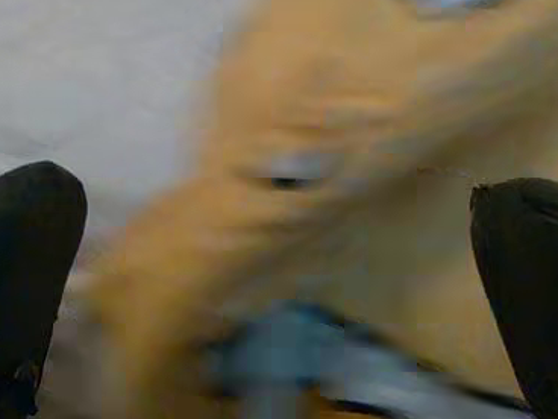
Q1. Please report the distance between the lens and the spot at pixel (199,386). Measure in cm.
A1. 33.0 cm

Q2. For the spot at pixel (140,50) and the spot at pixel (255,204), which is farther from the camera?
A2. the spot at pixel (140,50)

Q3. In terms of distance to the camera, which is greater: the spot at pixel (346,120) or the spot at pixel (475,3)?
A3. the spot at pixel (475,3)

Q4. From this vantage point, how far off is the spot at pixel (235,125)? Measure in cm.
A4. 31.6 cm

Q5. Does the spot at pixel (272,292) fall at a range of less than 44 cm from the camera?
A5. yes

